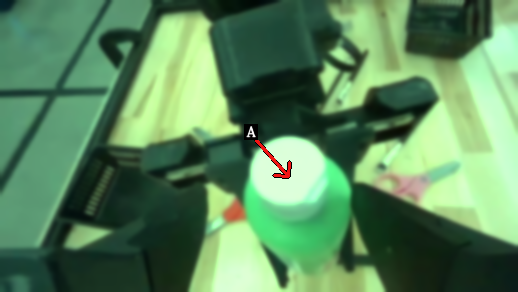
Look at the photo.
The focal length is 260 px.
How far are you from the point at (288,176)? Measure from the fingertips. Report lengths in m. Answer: Roughly 0.023 m.
